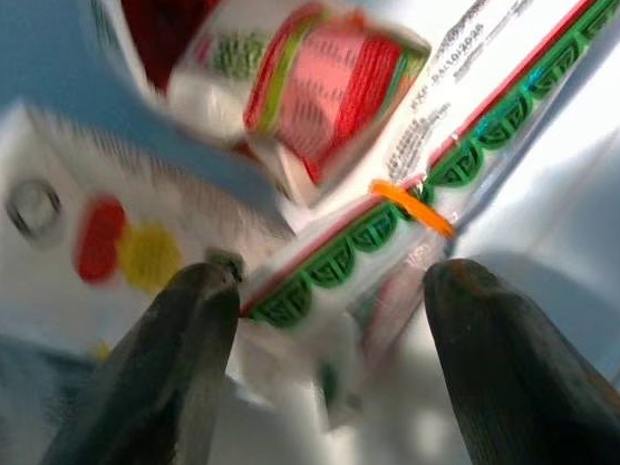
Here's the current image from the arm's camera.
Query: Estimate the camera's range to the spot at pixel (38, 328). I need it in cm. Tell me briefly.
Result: The estimated depth of the spot at pixel (38, 328) from the camera is 10 cm.
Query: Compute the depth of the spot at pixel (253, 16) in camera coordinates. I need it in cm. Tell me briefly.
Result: The spot at pixel (253, 16) appears at a camera distance of 11 cm.
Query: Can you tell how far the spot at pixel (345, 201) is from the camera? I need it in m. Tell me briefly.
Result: Measured from the camera, the spot at pixel (345, 201) is 0.12 m away.
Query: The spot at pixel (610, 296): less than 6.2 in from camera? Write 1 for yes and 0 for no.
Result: 1
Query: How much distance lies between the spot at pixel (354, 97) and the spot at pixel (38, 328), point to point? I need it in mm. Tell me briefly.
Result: The distance from the spot at pixel (354, 97) to the spot at pixel (38, 328) is 91 mm.
